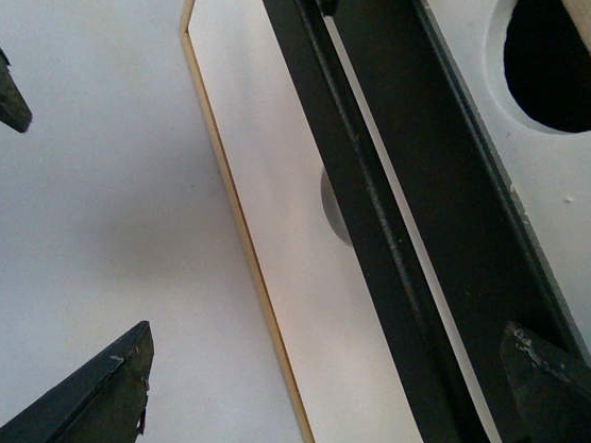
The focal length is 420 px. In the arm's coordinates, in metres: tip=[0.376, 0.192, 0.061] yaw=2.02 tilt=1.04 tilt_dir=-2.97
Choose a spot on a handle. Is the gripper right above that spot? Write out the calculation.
Handle: at (380, 255)
Spot straight below the gripper: (181, 390)
Gap right in the picture: about 0.006 m
Gap up in the picture: about 0.014 m
Picture right, in the arm's axes = (cos(yaw), sin(yaw)) = (cos(2.02), sin(2.02)) = (-0.434, 0.901)
Picture up, in the arm's axes = (-sin(yaw), cos(yaw)) = (-0.901, -0.434)
Move = gap right * picture right + gap up * picture up = 0.006 * (-0.434, 0.901) + 0.014 * (-0.901, -0.434) = (-0.015, -0.001) m
Target = tip + move = (0.376, 0.192) + (-0.015, -0.001) = (0.361, 0.191) m
Length of the move = sqrt((-0.015)^2 + (-0.001)^2) = 0.015 m
Lined up (within 0.02 m)? 0.015 < 0.02, so yes
